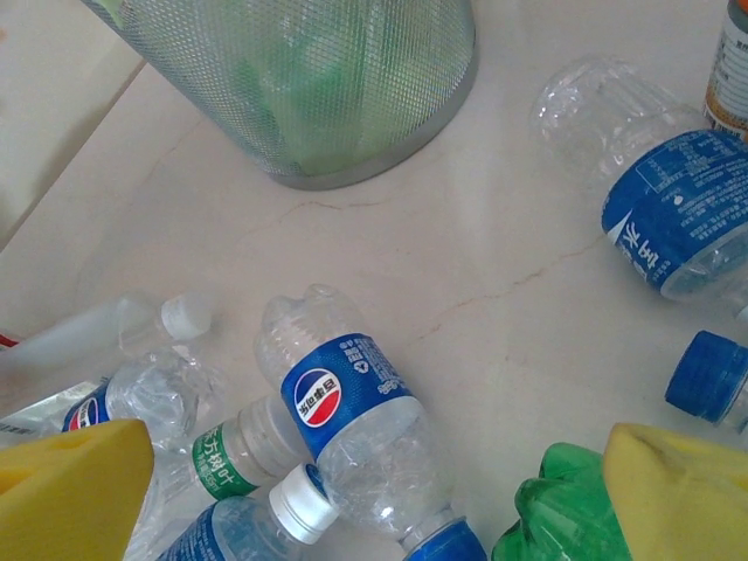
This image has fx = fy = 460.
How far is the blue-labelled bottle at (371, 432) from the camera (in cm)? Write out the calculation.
Real size ≈ 5.3 cm
Edge pixels: (316, 462), (421, 406)
Apparent size = √((421 - 316)² + (462 - 406)²) = 119 px
Depth = focal length · real size / apparent size = 460 · 5.3 / 119 = 20.5 cm
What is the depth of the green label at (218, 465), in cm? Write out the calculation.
Real size ≈ 3.5 cm
Edge pixels: (202, 435), (234, 495)
Apparent size = √((234 - 202)² + (495 - 435)²) = 68 px
Depth = focal length · real size / apparent size = 460 · 3.5 / 68 = 23.7 cm
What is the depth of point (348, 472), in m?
0.19
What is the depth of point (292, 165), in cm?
33.8
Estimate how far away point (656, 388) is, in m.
0.21
